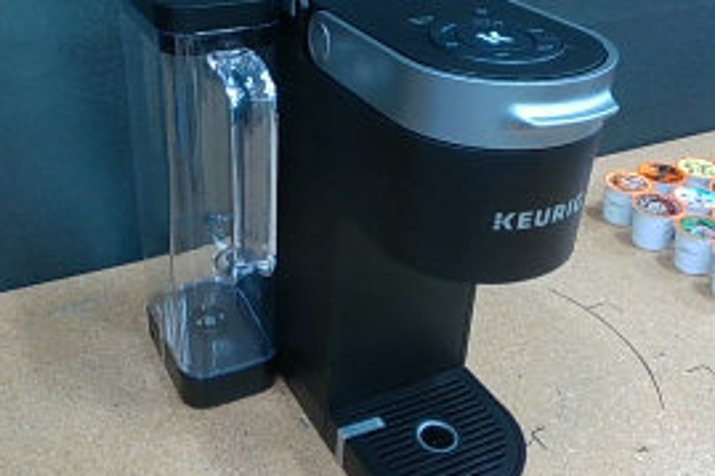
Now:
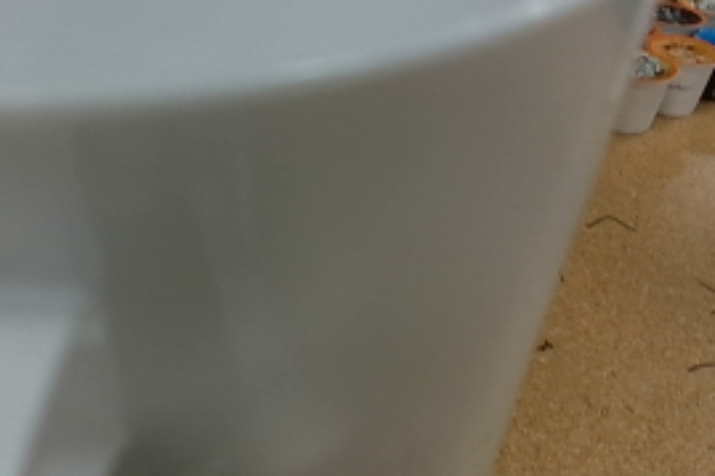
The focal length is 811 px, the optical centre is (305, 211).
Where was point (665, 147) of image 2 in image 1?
out of view
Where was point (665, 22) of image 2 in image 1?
out of view
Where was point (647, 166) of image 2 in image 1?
out of view
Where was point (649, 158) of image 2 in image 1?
out of view
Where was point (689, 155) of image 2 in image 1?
out of view
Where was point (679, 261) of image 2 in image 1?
out of view
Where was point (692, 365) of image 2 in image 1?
out of view
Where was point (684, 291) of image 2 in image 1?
out of view
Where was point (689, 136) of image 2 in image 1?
out of view
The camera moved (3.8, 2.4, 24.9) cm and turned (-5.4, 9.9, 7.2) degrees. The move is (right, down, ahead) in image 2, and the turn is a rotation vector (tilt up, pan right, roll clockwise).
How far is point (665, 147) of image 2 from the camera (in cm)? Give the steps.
Same point in image 1: out of view, so can't triangulate
Depth ≈ 53.8 cm
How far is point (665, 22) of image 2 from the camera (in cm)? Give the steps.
Same point in image 1: out of view, so can't triangulate
Depth ≈ 60.6 cm
